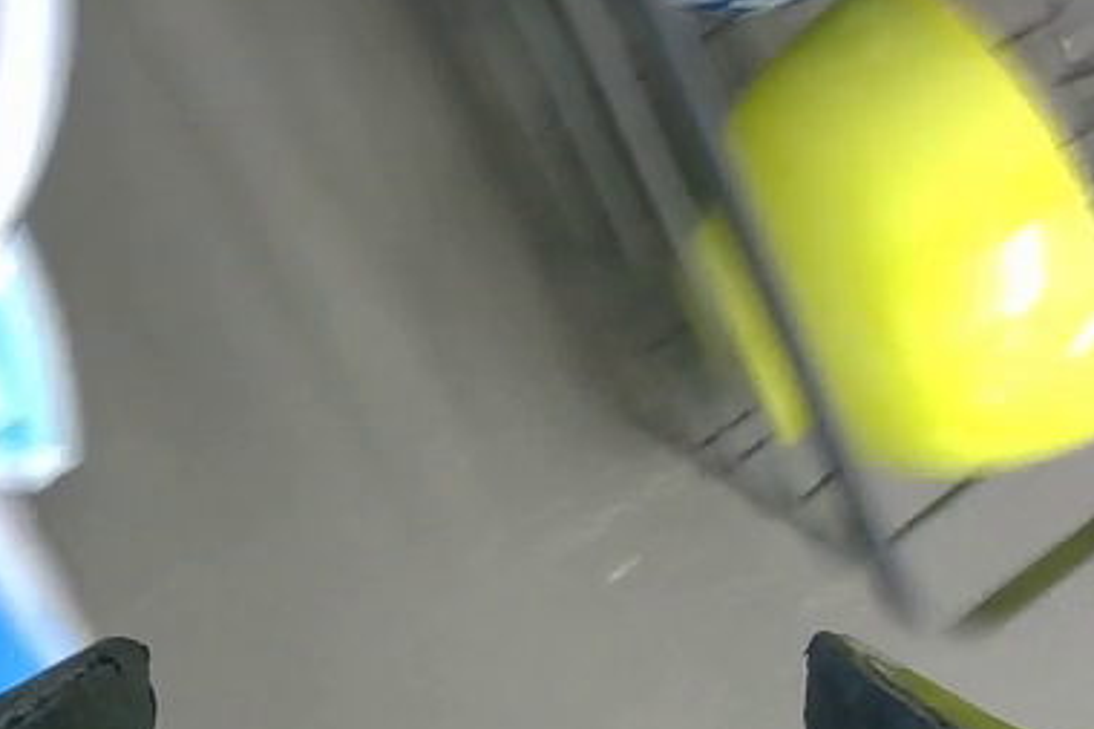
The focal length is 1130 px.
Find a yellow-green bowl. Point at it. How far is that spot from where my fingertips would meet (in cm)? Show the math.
Where the fingertips would meet: pixel (473, 666), depth ~ 14.9 cm
Yellow-green bowl: pixel (922, 194), depth ~ 19.8 cm
Ahead = object depth - fingertip depth = 19.8 - 14.9 = 4.9 cm
Right of the fingertips ~ 8.0 cm
Down from the fingertips ~ -7.7 cm
Total distance = sqrt(ahead**2 + right**2 + down**2) = sqrt(4.9**2 + 8.0**2 + (-7.7)**2) = 12.1 cm
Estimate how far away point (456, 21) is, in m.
0.283
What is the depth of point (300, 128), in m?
0.273
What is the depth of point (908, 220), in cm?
20.0
